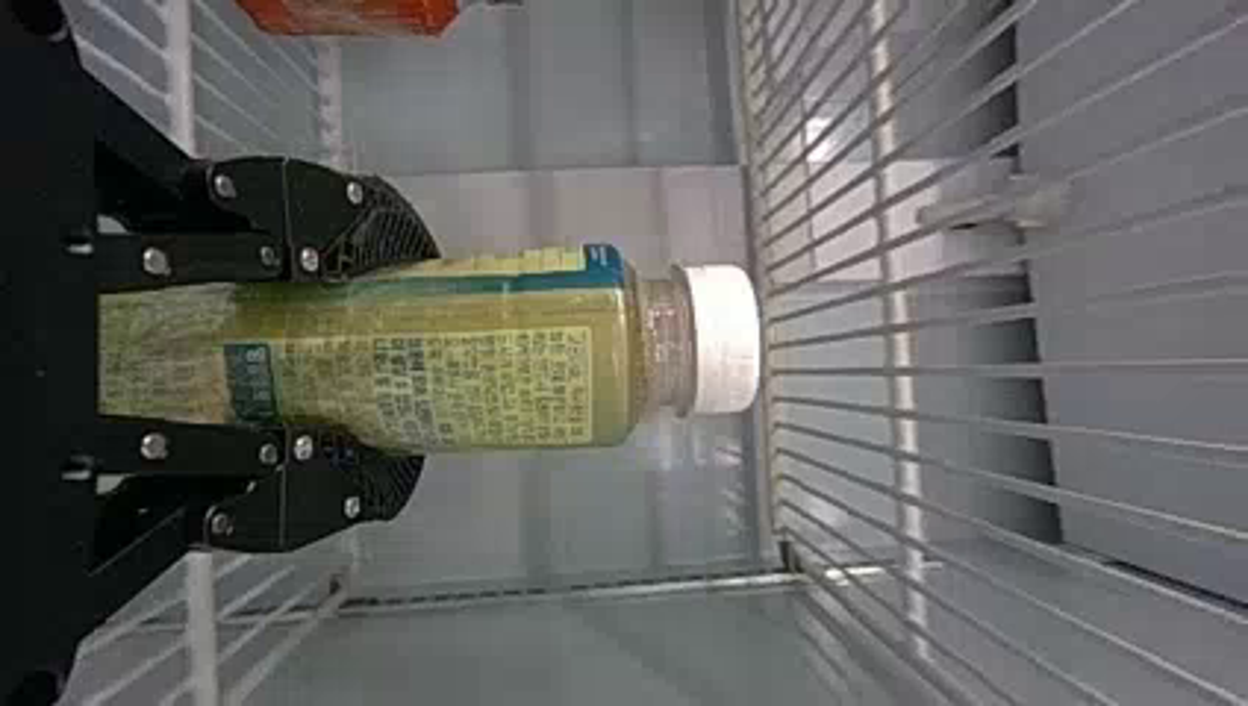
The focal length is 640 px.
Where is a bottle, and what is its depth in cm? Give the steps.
Location: (487, 351)
Opposite edges: (426, 262), (432, 447)
Size in pixels = √((432 - 426)² + (447 - 262)²) = 185 px
Actual size ≈ 4.6 cm
Depth = focal length × actual size / size in pixels = 640 × 4.6 / 185 = 15.9 cm
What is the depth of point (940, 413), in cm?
45.5
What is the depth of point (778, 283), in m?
0.429
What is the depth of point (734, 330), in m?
0.161
